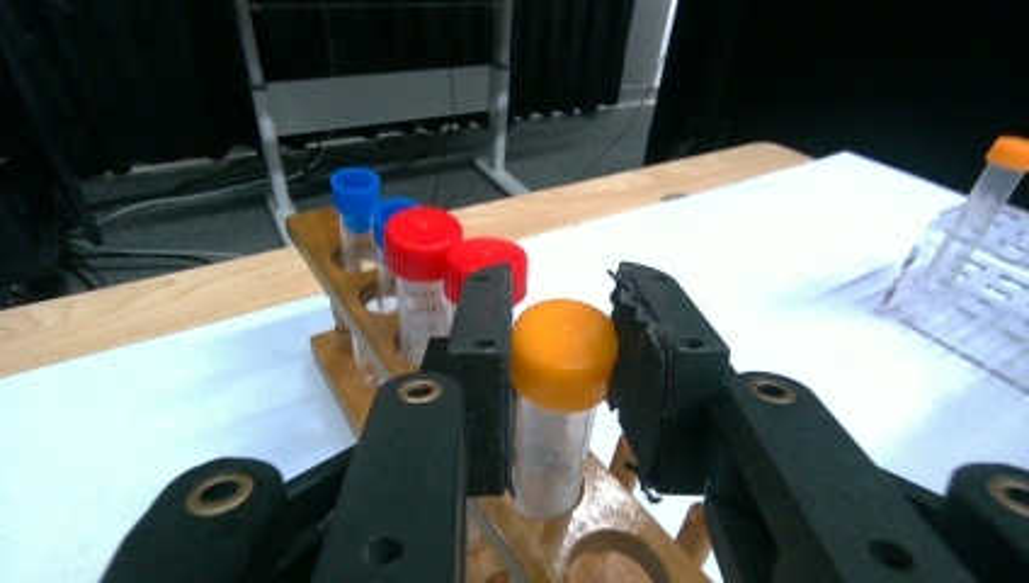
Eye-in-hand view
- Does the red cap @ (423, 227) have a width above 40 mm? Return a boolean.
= false
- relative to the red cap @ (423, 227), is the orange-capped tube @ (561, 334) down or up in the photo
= down
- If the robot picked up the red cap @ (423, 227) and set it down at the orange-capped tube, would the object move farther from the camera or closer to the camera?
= closer
